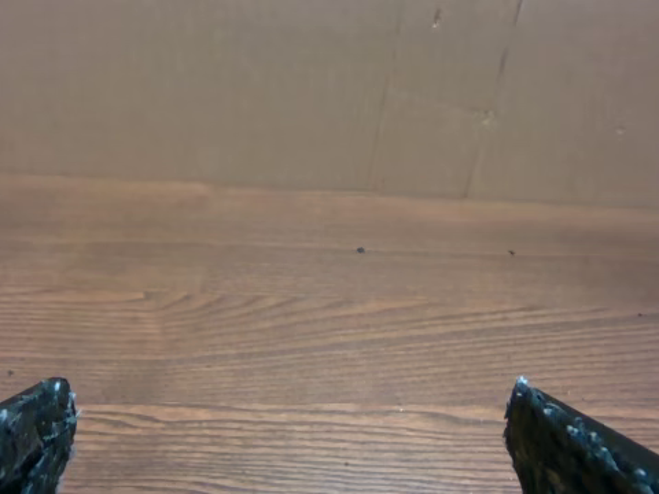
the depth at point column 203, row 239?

0.473 meters

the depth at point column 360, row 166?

0.625 meters

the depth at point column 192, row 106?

0.556 meters

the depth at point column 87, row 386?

0.289 meters

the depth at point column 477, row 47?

0.569 meters

